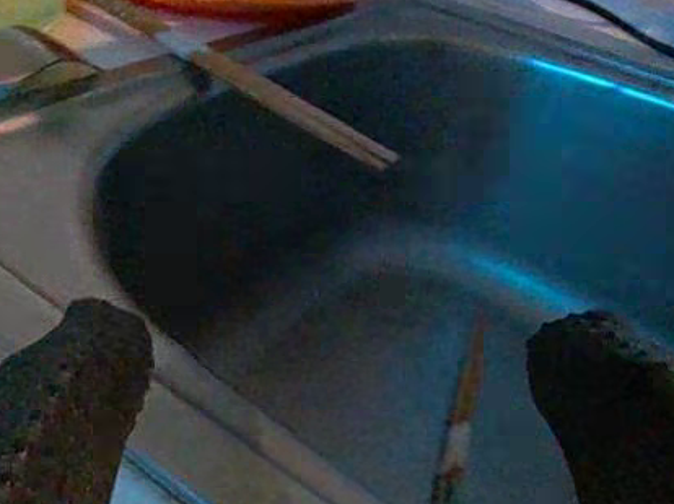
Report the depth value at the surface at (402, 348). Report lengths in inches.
around 17.2 inches
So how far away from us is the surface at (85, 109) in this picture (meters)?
around 0.253 meters
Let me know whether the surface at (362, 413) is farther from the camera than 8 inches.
yes
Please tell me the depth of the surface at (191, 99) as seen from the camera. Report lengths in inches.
around 11.3 inches
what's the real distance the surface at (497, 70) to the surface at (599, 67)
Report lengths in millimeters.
around 62 millimeters
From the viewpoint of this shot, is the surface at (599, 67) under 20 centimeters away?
no
